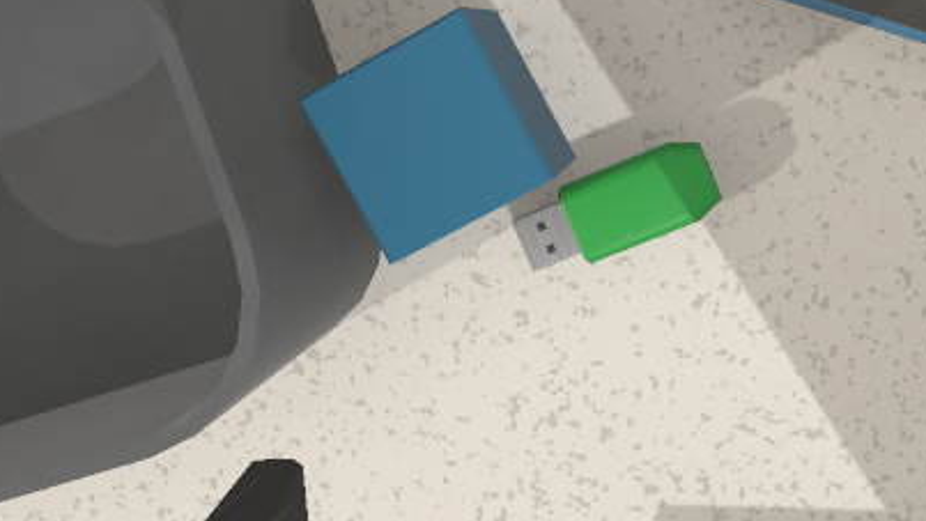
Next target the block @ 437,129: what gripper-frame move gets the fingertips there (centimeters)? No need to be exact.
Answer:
left by 4 cm, up by 2 cm, forward by 10 cm
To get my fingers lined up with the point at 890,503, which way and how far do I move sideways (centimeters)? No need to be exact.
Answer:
right by 6 cm
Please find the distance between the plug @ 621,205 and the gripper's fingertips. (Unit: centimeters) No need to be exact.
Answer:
12 cm
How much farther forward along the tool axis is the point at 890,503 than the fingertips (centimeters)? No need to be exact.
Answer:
11 cm
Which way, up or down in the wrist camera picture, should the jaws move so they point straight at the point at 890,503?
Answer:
down
